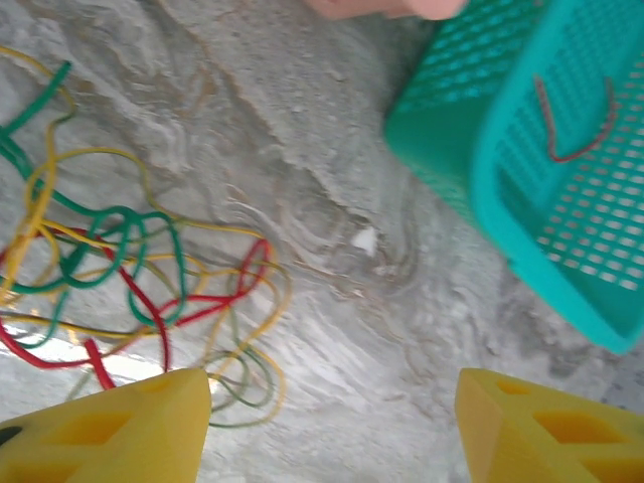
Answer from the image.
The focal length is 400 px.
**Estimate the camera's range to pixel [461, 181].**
6.1 inches.

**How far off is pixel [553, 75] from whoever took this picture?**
12.3 inches.

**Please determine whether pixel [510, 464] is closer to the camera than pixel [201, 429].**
Yes.

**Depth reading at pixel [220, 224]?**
8.1 inches.

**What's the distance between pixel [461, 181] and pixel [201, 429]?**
4.9 inches.

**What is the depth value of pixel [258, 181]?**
8.3 inches.

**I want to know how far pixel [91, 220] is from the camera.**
6.8 inches.

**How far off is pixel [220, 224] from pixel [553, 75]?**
11.4 inches.

